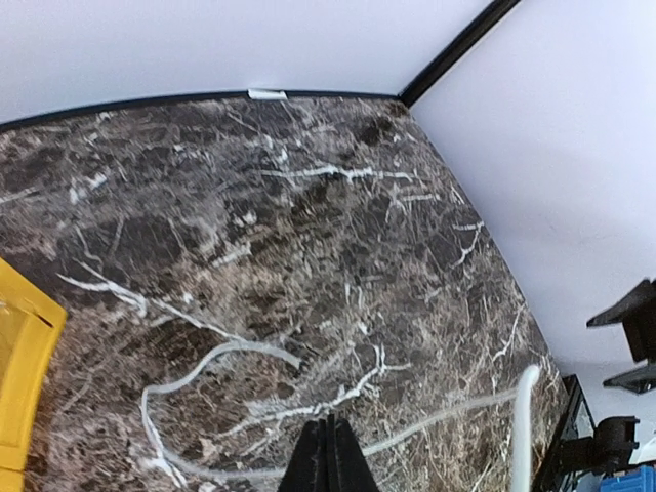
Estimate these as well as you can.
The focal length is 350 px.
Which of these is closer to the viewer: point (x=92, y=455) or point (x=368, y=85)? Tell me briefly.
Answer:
For point (x=92, y=455) versus point (x=368, y=85), closer to the camera is point (x=92, y=455).
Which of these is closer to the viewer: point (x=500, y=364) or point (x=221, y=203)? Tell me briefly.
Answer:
For point (x=500, y=364) versus point (x=221, y=203), closer to the camera is point (x=221, y=203).
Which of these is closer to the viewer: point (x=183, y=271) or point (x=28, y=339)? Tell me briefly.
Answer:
For point (x=183, y=271) versus point (x=28, y=339), closer to the camera is point (x=28, y=339).
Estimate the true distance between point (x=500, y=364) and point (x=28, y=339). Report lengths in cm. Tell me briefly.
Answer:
The 3D distance between point (x=500, y=364) and point (x=28, y=339) comes to 56.3 cm.
